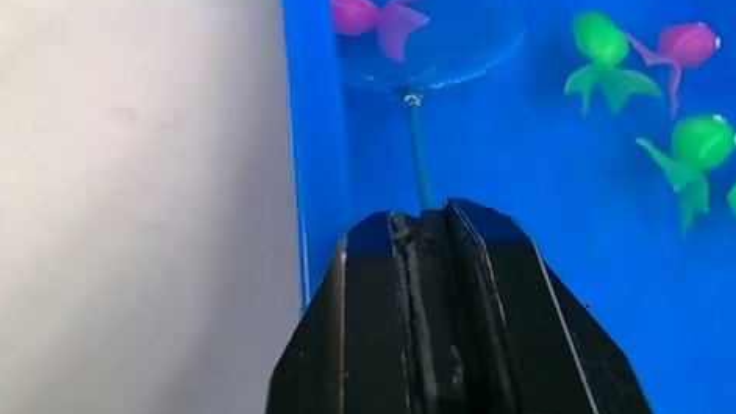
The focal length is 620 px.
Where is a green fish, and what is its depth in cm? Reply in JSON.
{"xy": [602, 42], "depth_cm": 19.7}
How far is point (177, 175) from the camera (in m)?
0.18
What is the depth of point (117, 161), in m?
0.18
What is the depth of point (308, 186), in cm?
10.9
